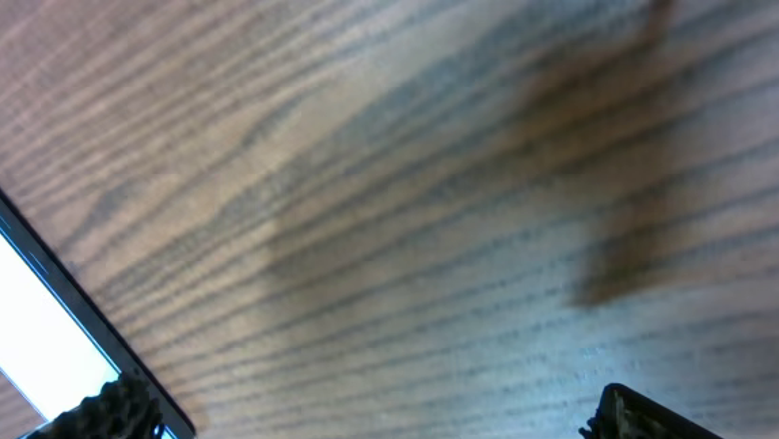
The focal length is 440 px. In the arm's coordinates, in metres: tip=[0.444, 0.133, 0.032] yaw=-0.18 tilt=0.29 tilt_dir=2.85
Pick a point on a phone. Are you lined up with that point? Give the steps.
Phone: pixel (27, 314)
Spot straight below the gripper: (422, 312)
Gap right in the image: about -0.161 m
Gap up in the image: about -0.026 m
Image right, in the arm's axes = (cos(yaw), sin(yaw)) = (cos(-0.18), sin(-0.18)) = (0.984, -0.179)
Image up, in the arm's axes = (-sin(yaw), cos(yaw)) = (0.179, 0.984)
Move = gap right * image right + gap up * image up = -0.161 * (0.984, -0.179) + (-0.026) * (0.179, 0.984) = (-0.163, 0.003) m
Target = tip + move = (0.444, 0.133) + (-0.163, 0.003) = (0.281, 0.136) m
Distance to move = sqrt((-0.163)^2 + 0.003^2) = 0.163 m
Lined up (within 0.02 m)? 0.163 >= 0.02, so no
